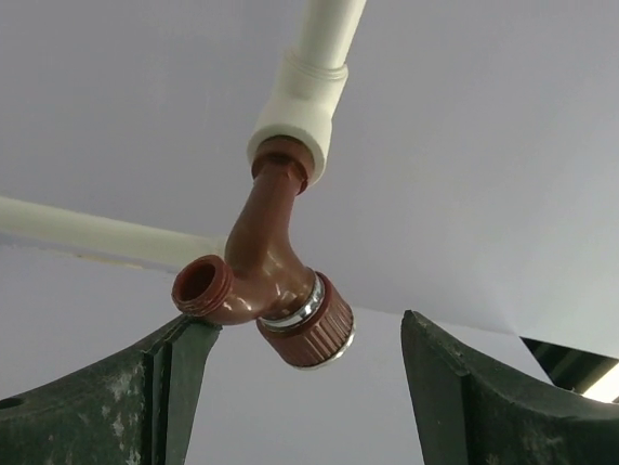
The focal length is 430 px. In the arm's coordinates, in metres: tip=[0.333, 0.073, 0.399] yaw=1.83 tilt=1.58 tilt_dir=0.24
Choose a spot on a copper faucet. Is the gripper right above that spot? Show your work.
Copper faucet: at (261, 282)
Going straight down, the gripper lands at: (256, 312)
Error right in the picture ~ 0.001 m
Error up in the picture ~ -0.012 m (measured parallel to the ground, though from here the point appears above the landing spot)
Picture right, in the arm's axes = (cos(yaw), sin(yaw)) = (cos(1.83), sin(1.83)) = (-0.256, 0.967)
Picture up, in the arm's axes = (-sin(yaw), cos(yaw)) = (-0.967, -0.256)
Move = error right * picture right + error up * picture up = 0.001 * (-0.256, 0.967) + (-0.012) * (-0.967, -0.256) = (0.011, 0.004) m
Target = tip + move = (0.333, 0.073) + (0.011, 0.004) = (0.344, 0.077) m
Length of the move = sqrt(0.011**2 + 0.004**2) = 0.012 m
Lined up (within 0.02 m)? 0.012 < 0.02, so yes
